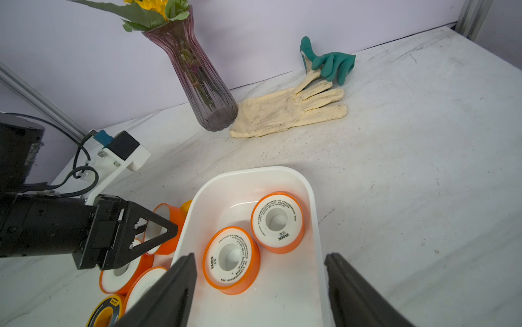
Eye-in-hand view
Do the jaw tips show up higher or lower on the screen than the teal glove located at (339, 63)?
The jaw tips are lower in the photo.
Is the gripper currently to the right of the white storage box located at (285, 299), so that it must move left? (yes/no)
No
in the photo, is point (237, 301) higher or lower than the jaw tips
Point (237, 301) is lower in the photo.
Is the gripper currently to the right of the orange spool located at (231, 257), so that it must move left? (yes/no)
Yes
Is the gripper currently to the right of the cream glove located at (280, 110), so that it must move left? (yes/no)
No
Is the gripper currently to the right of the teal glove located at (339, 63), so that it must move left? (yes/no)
No
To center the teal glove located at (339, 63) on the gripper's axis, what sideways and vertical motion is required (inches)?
The alignment correction needed for the teal glove located at (339, 63) in the end effector's frame is 6.7 inches right and 3.4 inches up.
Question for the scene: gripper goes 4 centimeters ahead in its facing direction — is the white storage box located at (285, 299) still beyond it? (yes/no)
Yes
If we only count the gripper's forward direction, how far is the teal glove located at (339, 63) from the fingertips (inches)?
14.5 inches or so.
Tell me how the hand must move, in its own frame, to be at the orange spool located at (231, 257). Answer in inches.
In the end effector's own frame, reaching the orange spool located at (231, 257) takes a move of 1.5 inches left, 5.1 inches down and 4.0 inches forward.
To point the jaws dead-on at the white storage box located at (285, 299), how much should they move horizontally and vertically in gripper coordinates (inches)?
Move the gripper 1.2 inches right and 5.5 inches down.
